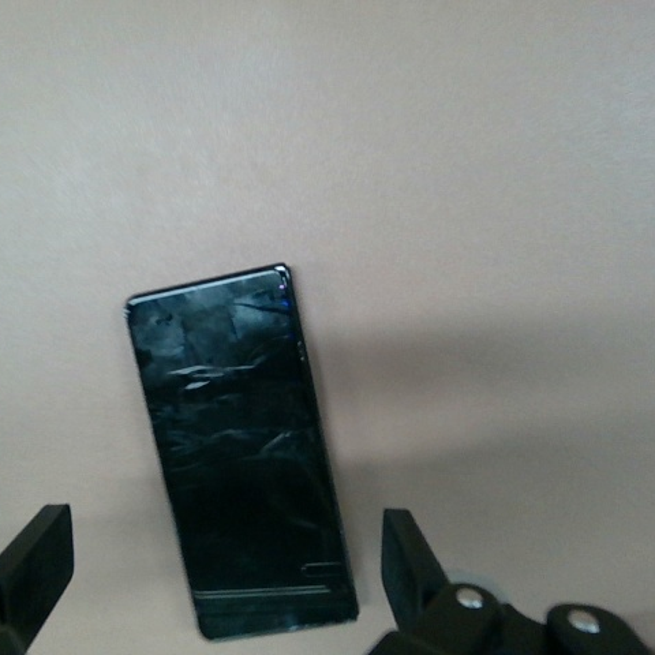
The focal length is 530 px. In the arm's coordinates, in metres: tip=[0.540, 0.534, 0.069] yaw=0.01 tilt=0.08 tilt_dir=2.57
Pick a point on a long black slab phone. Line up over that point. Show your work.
Long black slab phone: pixel (239, 457)
Going straight down, the gripper lands at: (250, 457)
Error right in the picture ≈ -0.005 m
Error up in the picture ≈ 0.000 m
Picture right, in the arm's axes = (cos(yaw), sin(yaw)) = (cos(0.01), sin(0.01)) = (1.000, 0.010)
Picture up, in the arm's axes = (-sin(yaw), cos(yaw)) = (-0.010, 1.000)
Move = error right · picture right + error up · picture up = -0.005 · (1.000, 0.010) + 0.000 · (-0.010, 1.000) = (-0.005, 0.000) m
Target = tip + move = (0.540, 0.534) + (-0.005, 0.000) = (0.535, 0.534) m
Distance to move = √((-0.005)² + 0.000²) = 0.005 m
Lined up before moving (within 0.02 m)? 0.005 < 0.02, so yes
